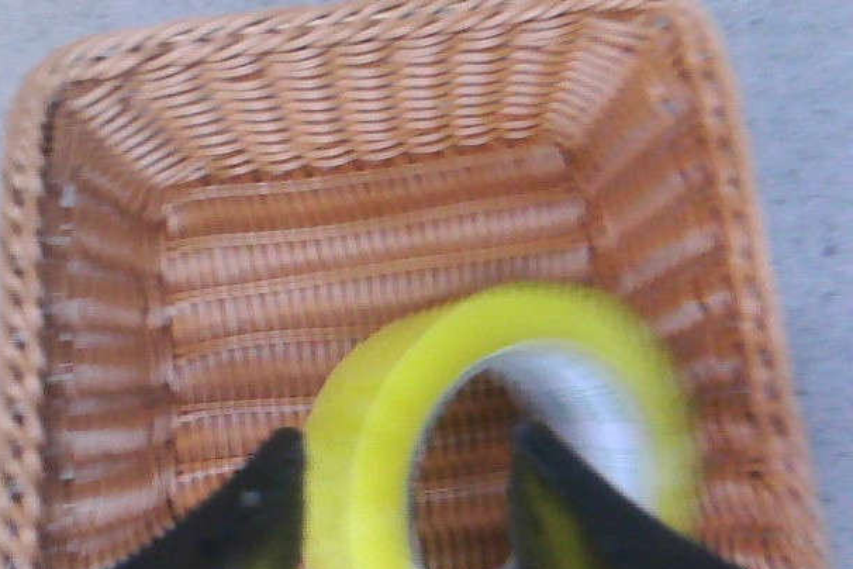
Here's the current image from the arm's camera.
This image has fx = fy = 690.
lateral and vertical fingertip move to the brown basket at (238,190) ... left 0.06 m, up 0.02 m
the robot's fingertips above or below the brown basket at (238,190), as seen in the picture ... below
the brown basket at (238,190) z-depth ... 0.28 m
